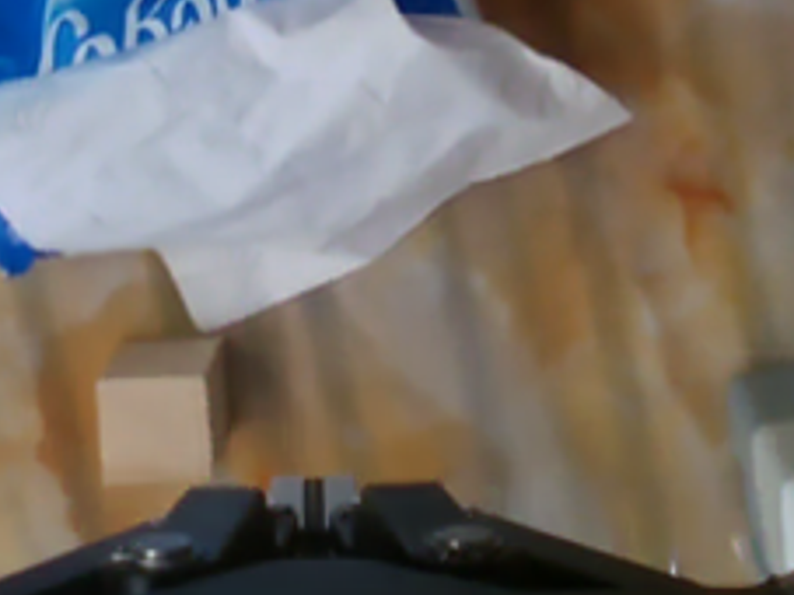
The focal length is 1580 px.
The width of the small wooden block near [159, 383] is 3.4cm.
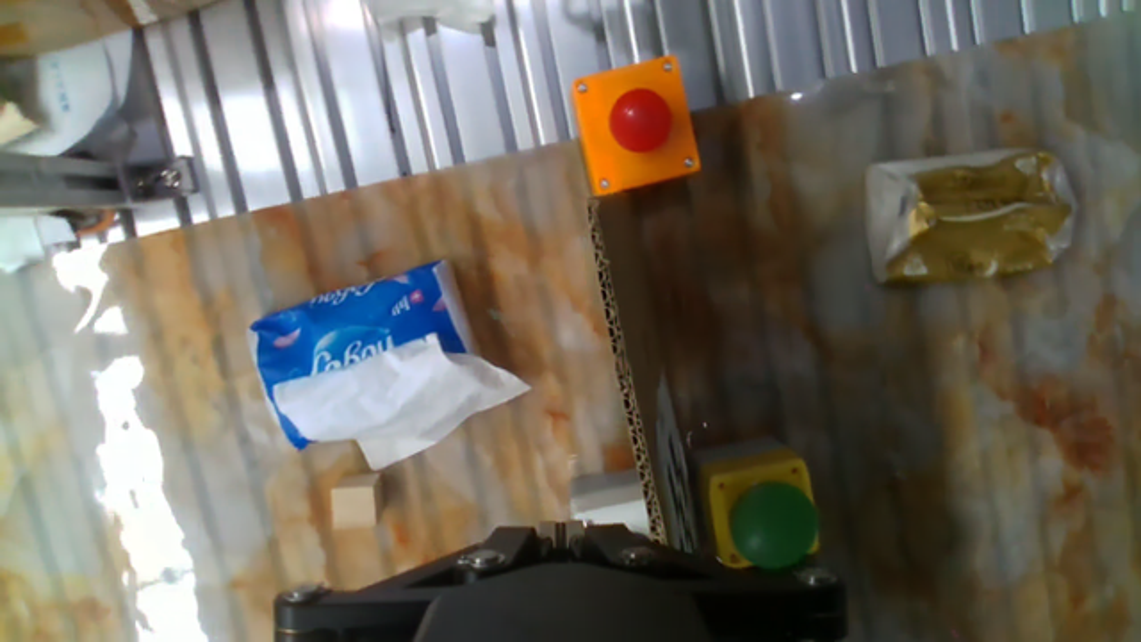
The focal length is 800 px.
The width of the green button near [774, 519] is 5.9cm.
